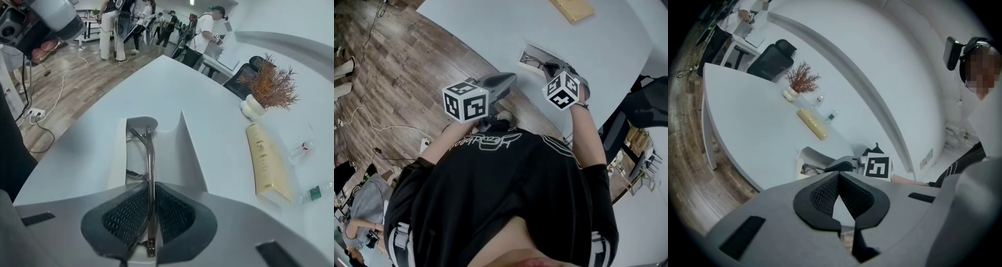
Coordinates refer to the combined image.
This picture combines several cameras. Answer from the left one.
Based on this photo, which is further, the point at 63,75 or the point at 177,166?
the point at 63,75

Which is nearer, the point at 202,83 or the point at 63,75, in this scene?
the point at 202,83

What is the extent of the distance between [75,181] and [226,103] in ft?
1.600

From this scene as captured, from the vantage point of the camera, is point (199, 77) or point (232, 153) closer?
point (232, 153)

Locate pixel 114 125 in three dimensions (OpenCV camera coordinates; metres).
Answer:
(-0.079, -0.012, 0.151)

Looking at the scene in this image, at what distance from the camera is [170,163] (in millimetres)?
145

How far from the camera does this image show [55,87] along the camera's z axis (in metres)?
0.893

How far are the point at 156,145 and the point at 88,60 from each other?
7.783ft

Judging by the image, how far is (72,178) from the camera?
0.086 metres

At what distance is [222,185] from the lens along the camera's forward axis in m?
0.167

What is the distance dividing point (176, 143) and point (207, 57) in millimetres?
1858

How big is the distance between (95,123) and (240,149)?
320 millimetres

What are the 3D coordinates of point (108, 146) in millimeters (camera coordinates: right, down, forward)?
(-77, 18, 128)

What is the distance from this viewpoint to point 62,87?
0.945m

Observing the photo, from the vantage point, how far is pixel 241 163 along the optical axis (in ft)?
0.728

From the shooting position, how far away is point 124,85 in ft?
0.713

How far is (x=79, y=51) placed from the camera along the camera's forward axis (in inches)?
60.32

